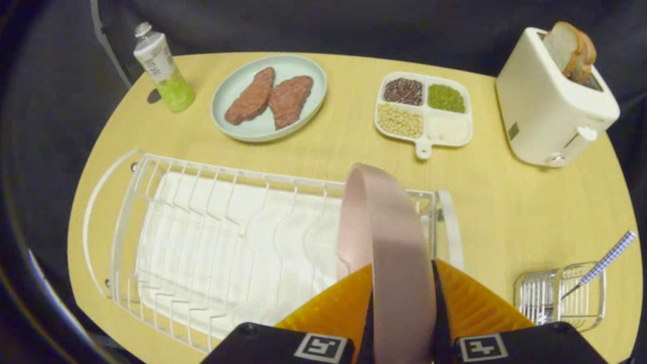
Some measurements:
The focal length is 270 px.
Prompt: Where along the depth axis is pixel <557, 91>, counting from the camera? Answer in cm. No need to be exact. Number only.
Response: 22

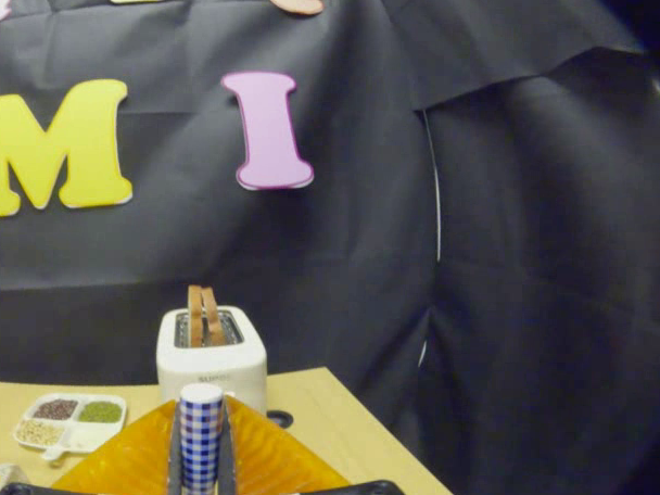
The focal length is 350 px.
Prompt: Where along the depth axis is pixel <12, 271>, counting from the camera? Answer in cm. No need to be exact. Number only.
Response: 46

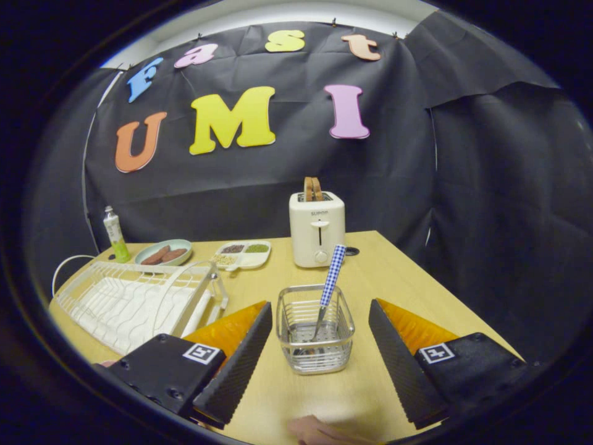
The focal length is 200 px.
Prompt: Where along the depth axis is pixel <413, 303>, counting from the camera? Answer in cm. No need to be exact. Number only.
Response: 28

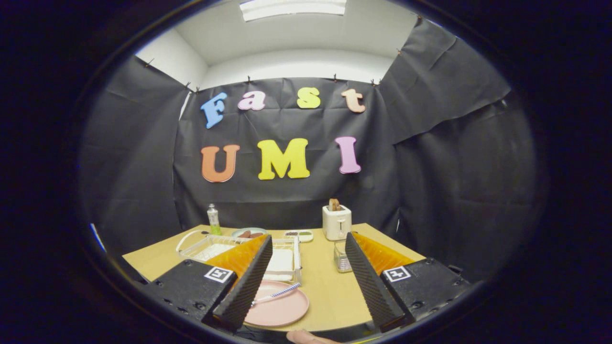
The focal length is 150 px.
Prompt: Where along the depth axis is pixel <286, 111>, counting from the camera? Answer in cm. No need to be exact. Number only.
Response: 107

